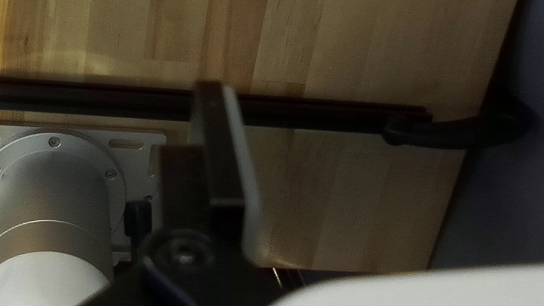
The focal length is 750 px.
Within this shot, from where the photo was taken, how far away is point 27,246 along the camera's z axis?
45.4 cm

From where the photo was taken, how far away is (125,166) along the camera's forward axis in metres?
0.622

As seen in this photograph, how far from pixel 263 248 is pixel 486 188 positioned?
0.649 ft

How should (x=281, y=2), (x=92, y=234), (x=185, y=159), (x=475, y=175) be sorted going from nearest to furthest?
(x=185, y=159) < (x=92, y=234) < (x=281, y=2) < (x=475, y=175)

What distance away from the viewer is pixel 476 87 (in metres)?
0.678

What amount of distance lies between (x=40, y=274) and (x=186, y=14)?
24.4cm

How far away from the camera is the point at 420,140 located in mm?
639

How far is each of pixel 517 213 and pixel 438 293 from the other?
0.599 meters

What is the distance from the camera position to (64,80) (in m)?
0.582

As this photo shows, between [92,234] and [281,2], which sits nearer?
[92,234]

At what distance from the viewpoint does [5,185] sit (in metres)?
0.527

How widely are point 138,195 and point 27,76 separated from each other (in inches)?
5.55

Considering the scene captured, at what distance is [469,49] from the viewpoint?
65.9 cm

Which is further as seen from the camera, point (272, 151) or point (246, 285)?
point (272, 151)

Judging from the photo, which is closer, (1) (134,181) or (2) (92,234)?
(2) (92,234)

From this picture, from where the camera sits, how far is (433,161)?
701 mm

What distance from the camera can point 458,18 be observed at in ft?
2.109

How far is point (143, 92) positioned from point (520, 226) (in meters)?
0.318

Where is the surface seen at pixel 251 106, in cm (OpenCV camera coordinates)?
(-1.8, -3.8, 62.1)

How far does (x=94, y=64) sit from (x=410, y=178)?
0.302 meters

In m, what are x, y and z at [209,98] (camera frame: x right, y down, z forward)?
(-0.011, -0.010, 0.132)

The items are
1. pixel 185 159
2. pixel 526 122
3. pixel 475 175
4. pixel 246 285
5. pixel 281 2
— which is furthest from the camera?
pixel 475 175

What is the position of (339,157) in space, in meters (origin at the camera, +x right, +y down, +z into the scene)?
(0.056, 0.004, 0.677)
